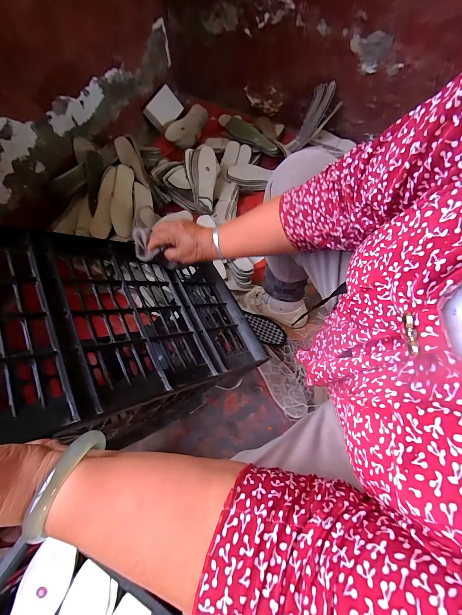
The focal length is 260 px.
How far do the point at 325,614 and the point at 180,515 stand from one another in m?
0.096

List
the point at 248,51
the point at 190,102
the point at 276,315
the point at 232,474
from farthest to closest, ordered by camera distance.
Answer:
the point at 190,102 > the point at 248,51 > the point at 276,315 > the point at 232,474

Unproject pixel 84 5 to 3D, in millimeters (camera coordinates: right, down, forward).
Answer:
(-403, -834, 713)

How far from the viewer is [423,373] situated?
164 millimetres

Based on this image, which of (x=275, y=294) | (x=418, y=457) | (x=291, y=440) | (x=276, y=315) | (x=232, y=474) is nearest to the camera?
(x=418, y=457)

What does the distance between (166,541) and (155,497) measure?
0.086 feet

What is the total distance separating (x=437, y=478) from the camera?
0.456ft

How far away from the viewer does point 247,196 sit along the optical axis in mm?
956

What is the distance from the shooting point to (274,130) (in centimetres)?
109.0

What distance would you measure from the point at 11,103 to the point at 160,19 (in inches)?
27.92

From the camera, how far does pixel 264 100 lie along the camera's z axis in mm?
1075

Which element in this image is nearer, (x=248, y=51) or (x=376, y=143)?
(x=376, y=143)

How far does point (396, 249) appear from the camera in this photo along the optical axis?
200 millimetres

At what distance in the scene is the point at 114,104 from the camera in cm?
92.5

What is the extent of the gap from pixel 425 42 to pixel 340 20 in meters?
0.251

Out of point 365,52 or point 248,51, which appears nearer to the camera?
point 365,52

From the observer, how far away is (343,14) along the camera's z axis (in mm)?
757

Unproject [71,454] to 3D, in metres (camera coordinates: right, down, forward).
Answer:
(-0.120, 0.111, 0.196)

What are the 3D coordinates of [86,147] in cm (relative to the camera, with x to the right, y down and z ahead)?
(-47.2, -52.5, 84.9)

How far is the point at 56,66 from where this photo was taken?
69.9 cm

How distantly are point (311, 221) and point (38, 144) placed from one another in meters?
0.839

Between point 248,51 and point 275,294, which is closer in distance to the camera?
point 275,294

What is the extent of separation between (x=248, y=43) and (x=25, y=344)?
123.1 centimetres
